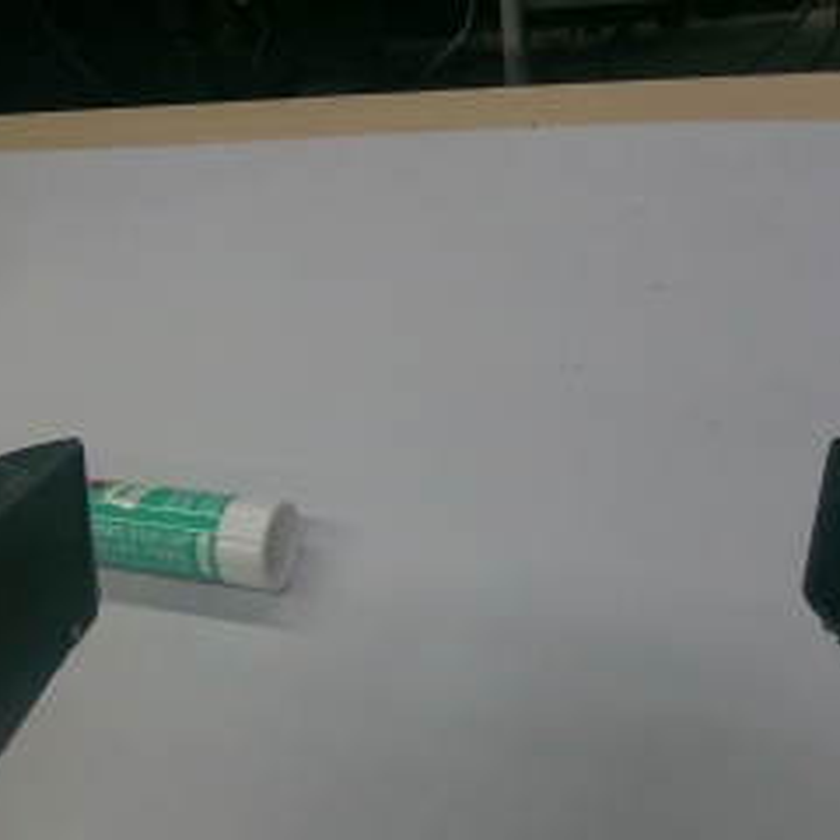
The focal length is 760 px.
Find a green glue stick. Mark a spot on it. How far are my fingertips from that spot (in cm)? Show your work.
Where the fingertips would meet: pixel (436, 463), depth ≈ 11.2 cm
Green glue stick: pixel (194, 533), depth ≈ 20.6 cm
Ahead = object depth − fingertip depth = 20.6 − 11.2 = 9.4 cm
Right of the fingertips ≈ -5.8 cm
Down from the fingertips ≈ 2.5 cm
Total distance = √(ahead² + right² + down²) = √(9.4² + (-5.8)² + 2.5²) = 11.3 cm
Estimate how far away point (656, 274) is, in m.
0.282
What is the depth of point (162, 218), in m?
0.380
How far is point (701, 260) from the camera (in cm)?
28.2
